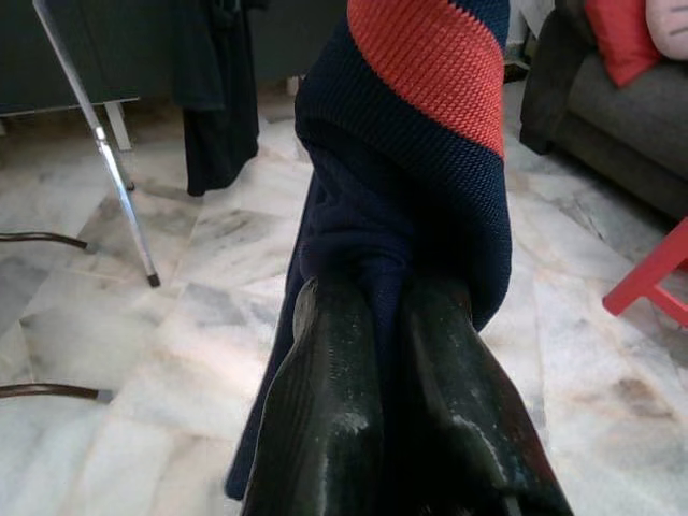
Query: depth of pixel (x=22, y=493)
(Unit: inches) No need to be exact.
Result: 29 inches from the camera.
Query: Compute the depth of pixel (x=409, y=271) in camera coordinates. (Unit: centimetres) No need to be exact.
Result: 8 centimetres, roughly.
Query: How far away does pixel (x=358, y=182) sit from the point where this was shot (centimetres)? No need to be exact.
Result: Somewhere near 8 centimetres.
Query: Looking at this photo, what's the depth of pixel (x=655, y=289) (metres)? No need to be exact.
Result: That's 1.02 metres.
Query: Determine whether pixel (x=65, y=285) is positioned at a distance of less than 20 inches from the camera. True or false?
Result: false
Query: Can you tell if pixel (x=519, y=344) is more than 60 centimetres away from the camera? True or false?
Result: true
